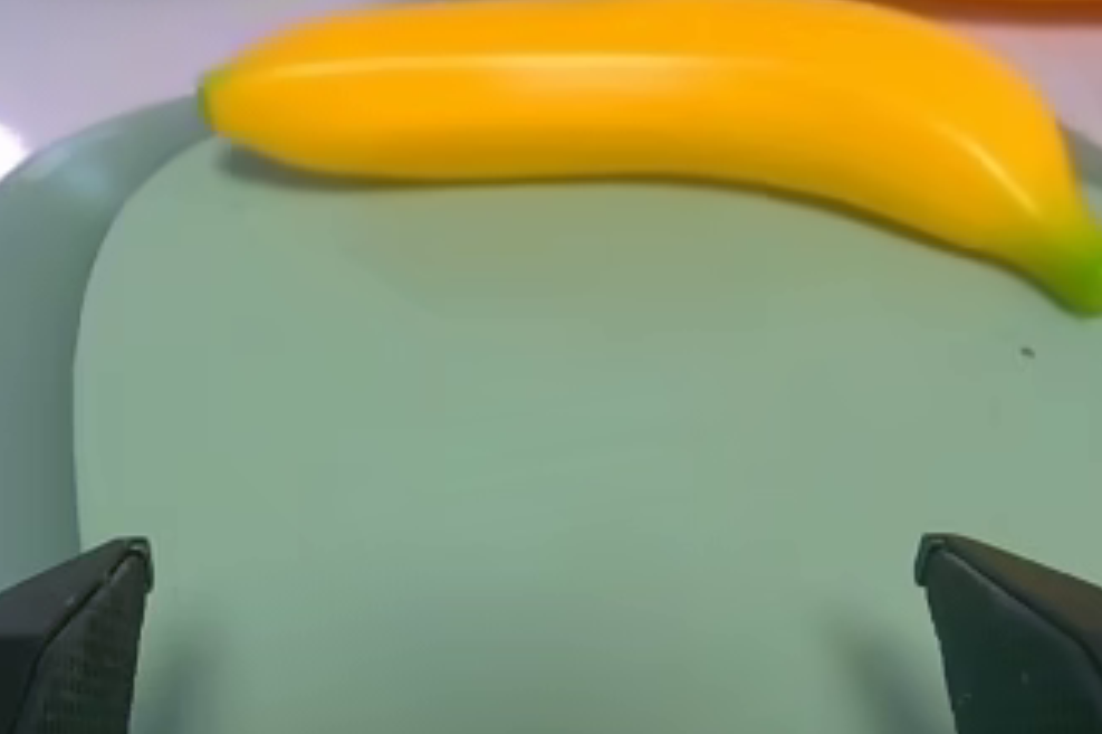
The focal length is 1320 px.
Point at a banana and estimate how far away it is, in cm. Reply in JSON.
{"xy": [835, 102], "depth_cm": 23.3}
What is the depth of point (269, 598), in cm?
17.5
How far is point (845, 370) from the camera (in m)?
0.21
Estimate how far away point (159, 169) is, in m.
0.28
